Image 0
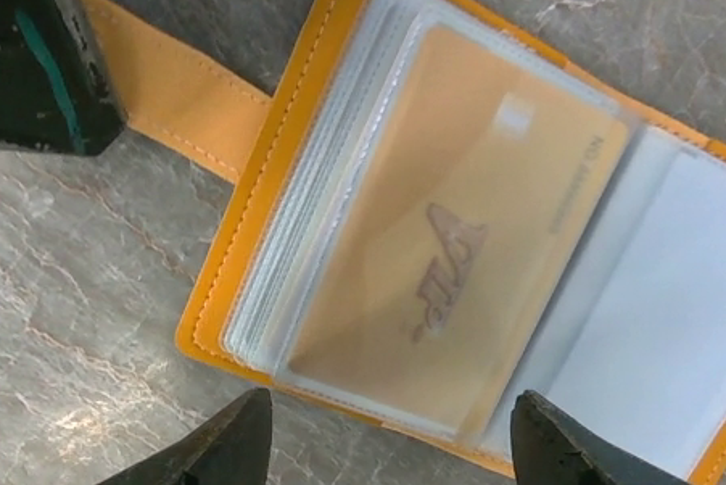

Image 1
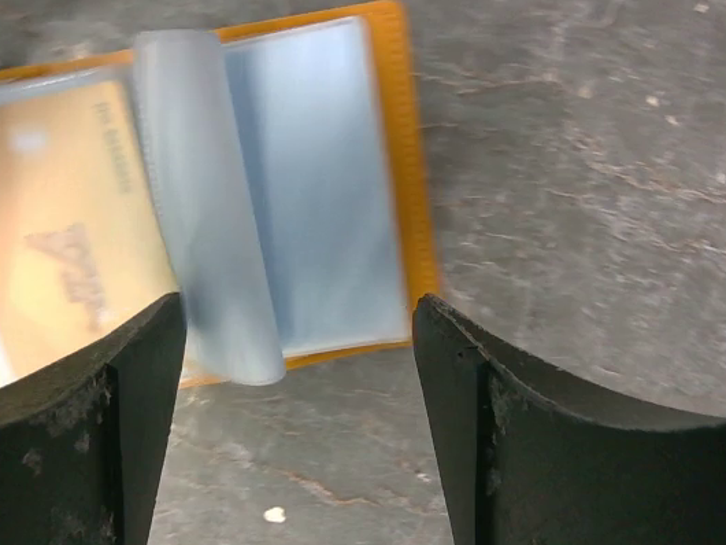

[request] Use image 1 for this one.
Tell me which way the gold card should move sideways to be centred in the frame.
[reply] right
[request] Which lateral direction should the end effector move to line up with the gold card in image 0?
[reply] right
